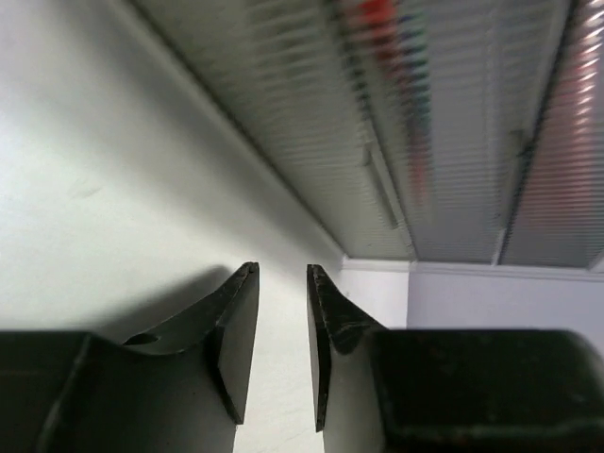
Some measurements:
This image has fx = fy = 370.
Looking at this photo, is the point at <196, 313> or the point at <245, 356> farther from where the picture was taken?

The point at <245, 356>

Range to the point at <158, 278>?

124 millimeters

Need the closer of the point at <575, 299> and the point at <329, 345> to the camera.

The point at <329, 345>

Not the pixel distance, the real one: how far is the point at <111, 150> from the point at <329, 345>?

84 millimeters

